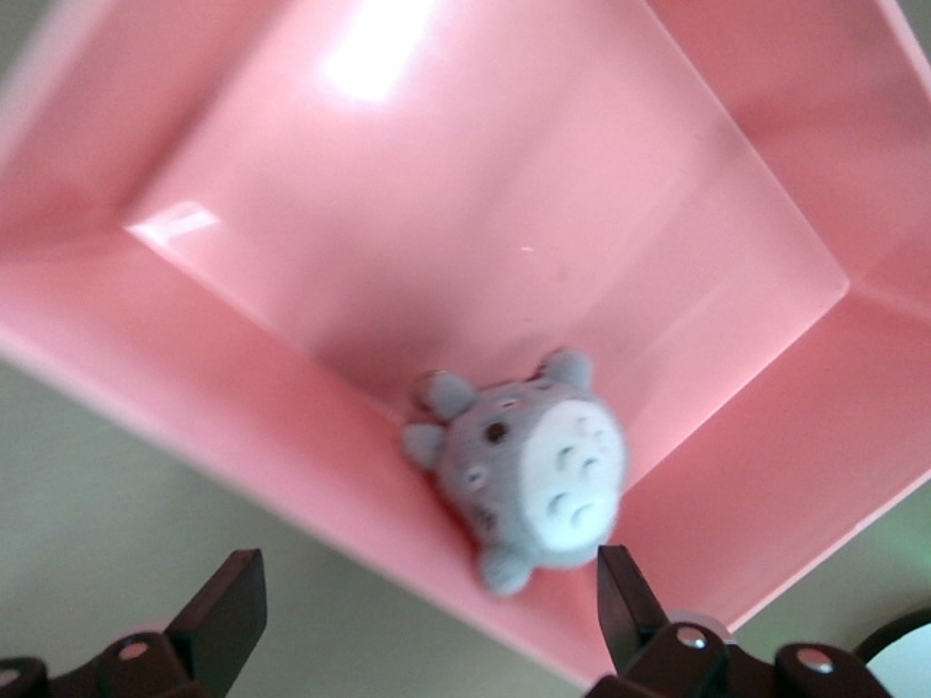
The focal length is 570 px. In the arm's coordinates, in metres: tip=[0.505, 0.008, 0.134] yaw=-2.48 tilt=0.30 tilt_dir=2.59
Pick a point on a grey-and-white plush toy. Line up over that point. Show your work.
Grey-and-white plush toy: pixel (525, 457)
Going straight down, the gripper lands at: (415, 363)
Offset right in the image ≈ 0.045 m
Offset up in the image ≈ -0.021 m
Image right, in the arm's axes = (cos(yaw), sin(yaw)) = (cos(-2.48), sin(-2.48)) = (-0.789, -0.614)
Image up, in the arm's axes = (-sin(yaw), cos(yaw)) = (0.614, -0.789)
Move = offset right × image right + offset up × image up = 0.045 × (-0.789, -0.614) + (-0.021) × (0.614, -0.789) = (-0.048, -0.011) m
Target = tip + move = (0.505, 0.008) + (-0.048, -0.011) = (0.457, -0.003) m
Distance to move = √((-0.048)² + (-0.011)²) = 0.049 m
Already lined up (within 0.02 m)? 0.049 ≥ 0.02, so no
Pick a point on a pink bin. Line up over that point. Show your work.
Pink bin: pixel (277, 207)
Going straight down, the gripper lands at: (415, 363)
Offset right in the image ≈ -0.059 m
Offset up in the image ≈ 0.081 m
Image right, in the arm's axes = (cos(yaw), sin(yaw)) = (cos(-2.48), sin(-2.48)) = (-0.789, -0.614)
Image up, in the arm's axes = (-sin(yaw), cos(yaw)) = (0.614, -0.789)
Move = offset right × image right + offset up × image up = -0.059 × (-0.789, -0.614) + 0.081 × (0.614, -0.789) = (0.096, -0.028) m
Target = tip + move = (0.505, 0.008) + (0.096, -0.028) = (0.601, -0.020) m
Distance to move = √(0.096² + (-0.028)²) = 0.100 m
Already lined up (within 0.02 m)? 0.100 ≥ 0.02, so no
